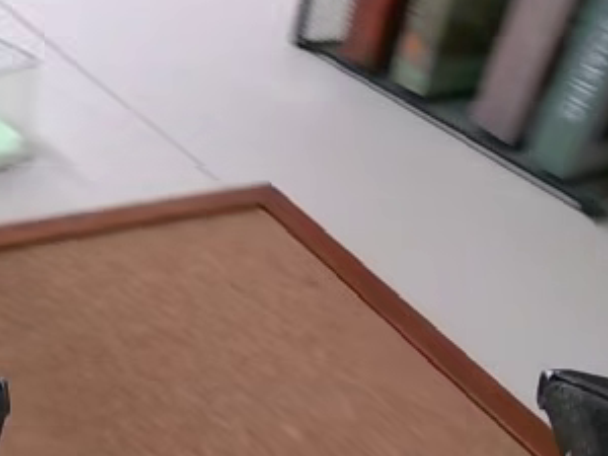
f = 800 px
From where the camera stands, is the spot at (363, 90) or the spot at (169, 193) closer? The spot at (169, 193).
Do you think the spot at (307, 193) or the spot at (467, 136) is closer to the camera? The spot at (307, 193).
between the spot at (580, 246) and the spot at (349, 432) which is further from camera The spot at (580, 246).
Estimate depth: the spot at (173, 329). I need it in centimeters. 32.1 cm.
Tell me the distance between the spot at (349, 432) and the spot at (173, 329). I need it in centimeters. 8.3 cm.
